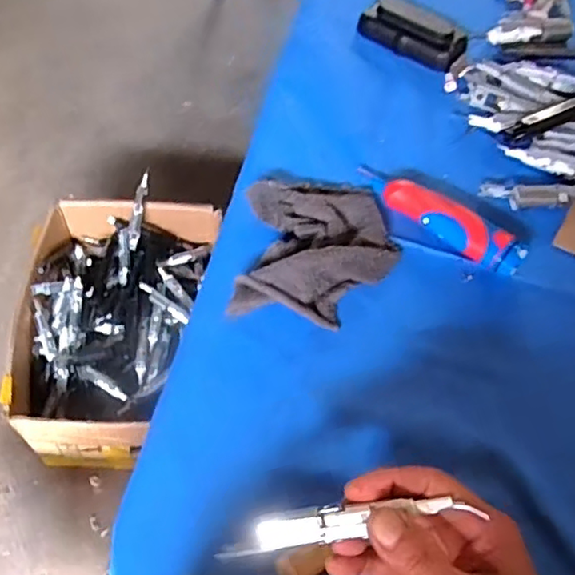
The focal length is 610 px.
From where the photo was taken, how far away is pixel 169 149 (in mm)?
1439

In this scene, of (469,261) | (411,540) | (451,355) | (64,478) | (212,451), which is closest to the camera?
(411,540)

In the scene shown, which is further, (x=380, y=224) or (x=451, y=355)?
(x=380, y=224)

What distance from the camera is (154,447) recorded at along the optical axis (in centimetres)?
41.8

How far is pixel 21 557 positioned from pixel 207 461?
0.723m

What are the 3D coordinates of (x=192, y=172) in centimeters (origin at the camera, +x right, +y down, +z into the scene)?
(-22.2, -24.7, 145.8)

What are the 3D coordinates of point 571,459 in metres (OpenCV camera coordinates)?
(0.201, 0.125, 0.431)

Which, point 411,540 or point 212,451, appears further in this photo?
point 212,451

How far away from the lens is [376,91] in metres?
0.658

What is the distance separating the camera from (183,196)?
1.456 metres

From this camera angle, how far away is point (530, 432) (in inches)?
17.28

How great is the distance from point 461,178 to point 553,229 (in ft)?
0.299

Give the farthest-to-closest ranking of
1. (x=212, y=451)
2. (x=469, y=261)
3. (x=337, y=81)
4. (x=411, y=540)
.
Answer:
(x=337, y=81), (x=469, y=261), (x=212, y=451), (x=411, y=540)

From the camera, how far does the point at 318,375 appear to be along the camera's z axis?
0.461 m

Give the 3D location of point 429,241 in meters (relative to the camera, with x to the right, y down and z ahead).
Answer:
(0.117, -0.033, 0.537)

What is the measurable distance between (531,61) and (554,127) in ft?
0.320

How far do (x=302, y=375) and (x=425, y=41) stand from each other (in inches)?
15.43

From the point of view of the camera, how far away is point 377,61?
67.7cm

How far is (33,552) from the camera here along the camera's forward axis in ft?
3.079

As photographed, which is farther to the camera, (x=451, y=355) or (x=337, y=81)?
(x=337, y=81)

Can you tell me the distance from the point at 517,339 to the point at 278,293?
7.53 inches

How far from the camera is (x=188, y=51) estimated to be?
5.233 feet

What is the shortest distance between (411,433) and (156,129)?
1.159 metres
